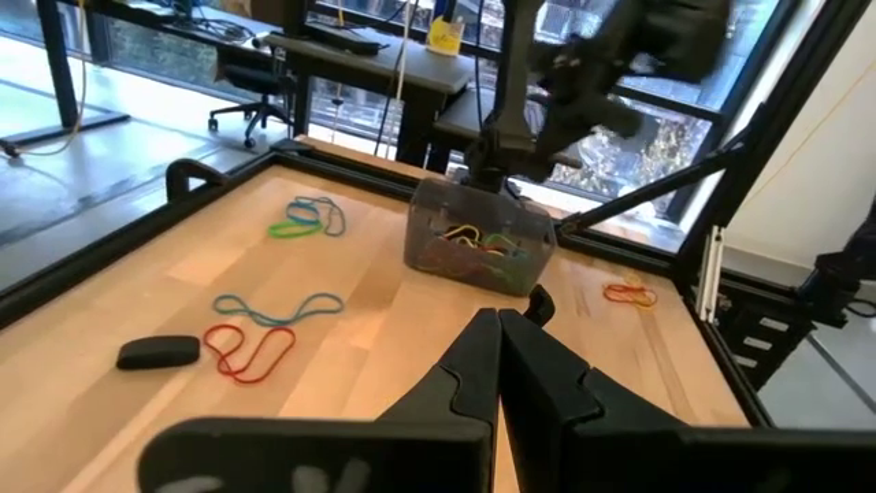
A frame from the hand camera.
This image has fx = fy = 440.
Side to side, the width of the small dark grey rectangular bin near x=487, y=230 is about 18.3 centimetres.
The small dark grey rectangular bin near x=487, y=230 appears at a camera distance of 67.4 centimetres.
